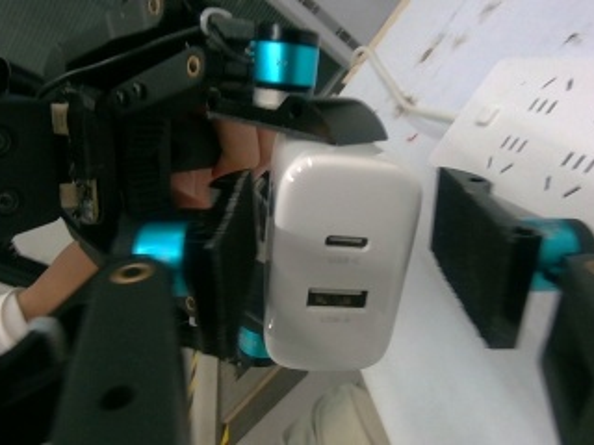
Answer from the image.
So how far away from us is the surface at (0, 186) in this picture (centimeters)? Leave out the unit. 12.9
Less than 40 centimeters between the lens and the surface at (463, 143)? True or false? true
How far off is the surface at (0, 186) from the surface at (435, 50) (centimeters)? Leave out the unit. 39.4
